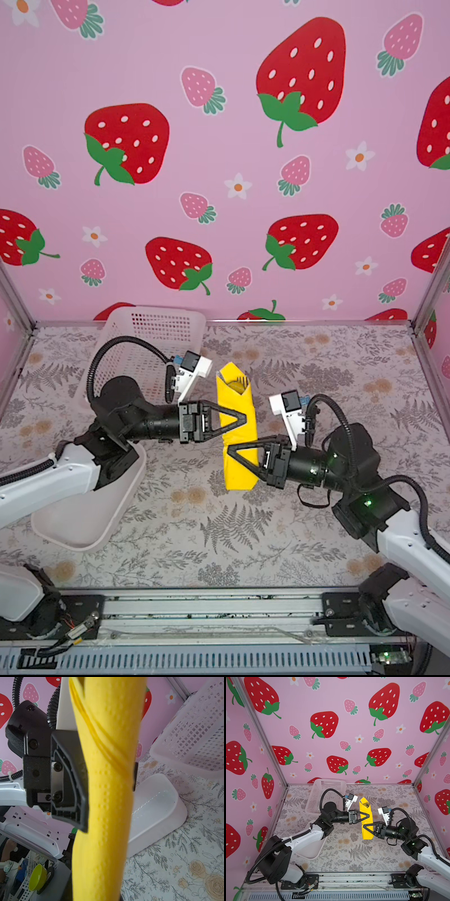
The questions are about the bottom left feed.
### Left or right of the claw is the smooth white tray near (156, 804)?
The answer is right.

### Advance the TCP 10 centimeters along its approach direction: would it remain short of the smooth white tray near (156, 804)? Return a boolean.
True

